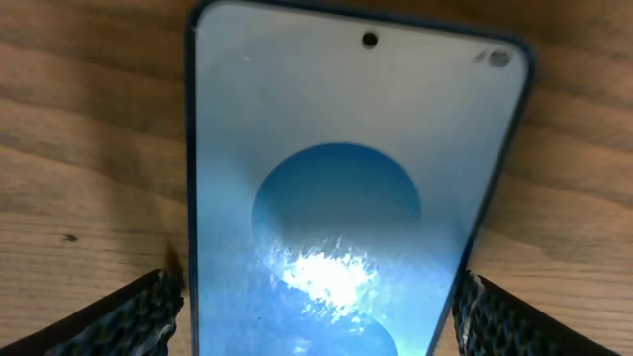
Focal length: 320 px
I need the actual distance from the surface at (211,152) to the surface at (530,265), not the on-screen one. [cm]
=> 9.9 centimeters
Determine whether the surface at (211,152) is positioned at a distance of less than 4 centimeters from the camera. (Y/N)
=> N
Now find how far the surface at (55,244) is from the surface at (467,195). [cm]
=> 11.5 centimeters
So how far away from us is the surface at (359,266) in this picture, in cm?
=> 9.0 centimeters
From where this photo was taken, how far away is the surface at (55,244), in cm?
=> 8.9 centimeters
Roughly how far is the surface at (565,38) from the surface at (359,266) in the actual scene, in cm?
=> 7.5 centimeters
What is the depth value of the surface at (559,142), in cm?
=> 8.4 centimeters
